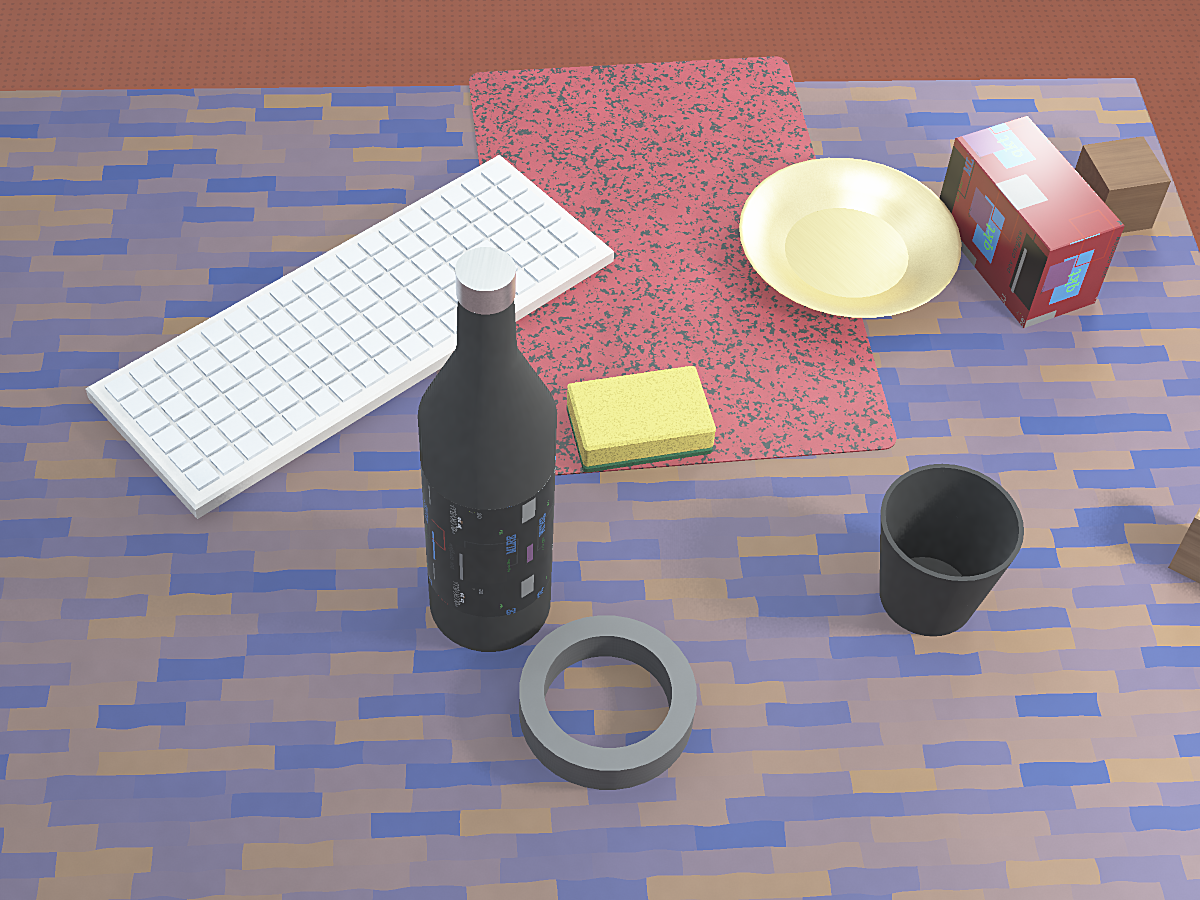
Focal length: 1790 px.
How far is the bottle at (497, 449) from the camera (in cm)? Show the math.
Actual size ≈ 7.3 cm
Opposite edges: (420, 449), (555, 449)
Size in pixels = 555 - 420 = 135 px
Depth = focal length * actual size / size in pixels = 1790 * 7.3 / 135 = 96.8 cm
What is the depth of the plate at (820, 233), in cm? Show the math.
Actual size ≈ 16.0 cm
Opposite edges: (740, 223), (960, 252)
Size in pixels = sqrt((960 - 740)^2 + (252 - 223)^2) = 222 px
Depth = focal length * actual size / size in pixels = 1790 * 16.0 / 222 = 129.0 cm
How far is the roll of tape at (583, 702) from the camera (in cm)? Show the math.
Actual size ≈ 10.4 cm
Opposite edges: (519, 702), (695, 702)
Size in pixels = 695 - 519 = 176 px
Depth = focal length * actual size / size in pixels = 1790 * 10.4 / 176 = 105.8 cm
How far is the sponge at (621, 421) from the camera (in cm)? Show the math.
Actual size ≈ 9.1 cm
Opposite edges: (572, 429), (708, 408)
Size in pixels = sqrt((708 - 572)^2 + (429 - 408)^2) = 138 px
Depth = focal length * actual size / size in pixels = 1790 * 9.1 / 138 = 118.0 cm
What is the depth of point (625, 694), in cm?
108.5
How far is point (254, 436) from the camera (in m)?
1.171
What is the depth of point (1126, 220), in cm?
133.4
